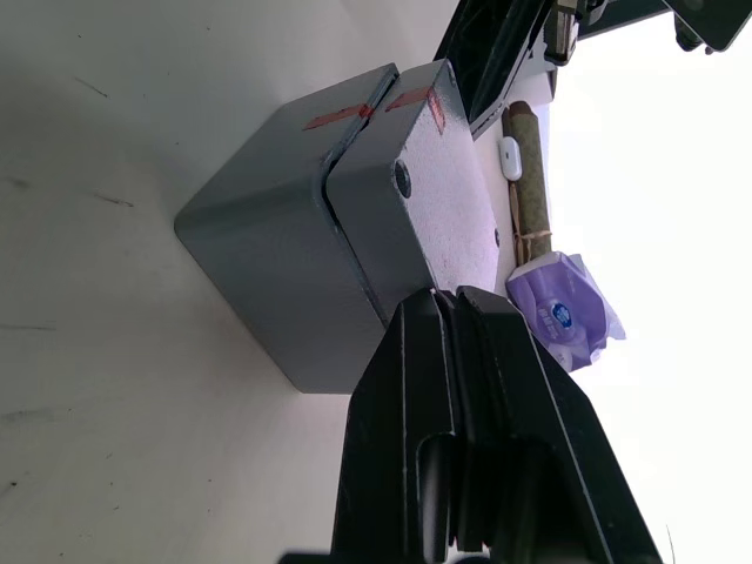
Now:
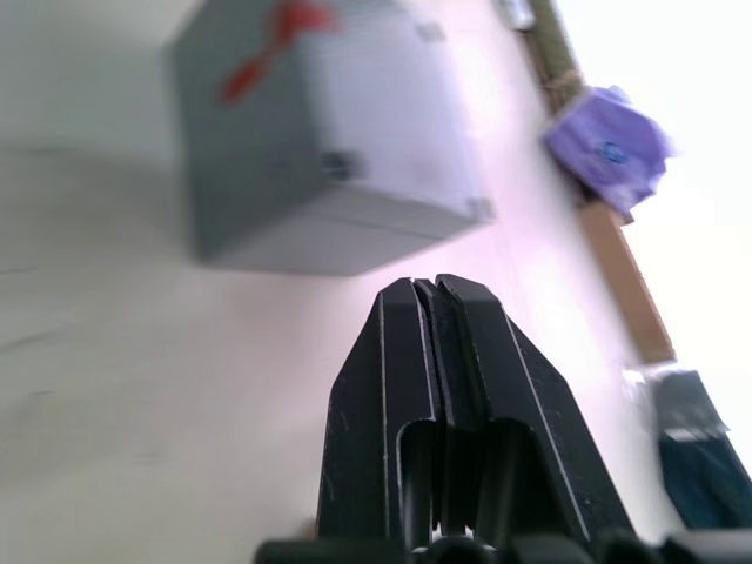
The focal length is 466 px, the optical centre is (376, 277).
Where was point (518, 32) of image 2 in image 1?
[507, 182]
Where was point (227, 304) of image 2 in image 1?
[241, 413]
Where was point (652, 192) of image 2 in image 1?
[590, 363]
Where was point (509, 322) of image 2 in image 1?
on the gripper
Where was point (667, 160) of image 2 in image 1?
[609, 339]
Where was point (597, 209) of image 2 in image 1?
hidden
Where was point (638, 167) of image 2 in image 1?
[582, 336]
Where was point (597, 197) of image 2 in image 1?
hidden
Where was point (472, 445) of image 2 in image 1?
on the gripper
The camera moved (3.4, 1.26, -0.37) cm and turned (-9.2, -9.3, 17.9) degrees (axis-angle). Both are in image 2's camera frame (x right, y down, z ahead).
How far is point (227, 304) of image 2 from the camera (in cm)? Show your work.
Same point in image 1: (241, 413)
Lens distortion: small
Without the rotation = (241, 413) rotated by (9.2, 9.3, -17.9) degrees = (356, 354)
Parallax in x = 356 - 227 = 129 px
Pixels from centre = 356 - 376 = -20 px
Depth = (focal length * move right - pixels from centre * move ahead) / parallax = (466 * 3.4 - (-20) * (-0.37)) / 129 = (1584.4 - 7.4) / 129 = 1577 / 129 = 12.2 cm
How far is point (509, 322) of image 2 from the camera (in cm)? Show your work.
Same point in image 1: it moves with the camera, so can't triangulate
Estimated depth: about 7.4 cm
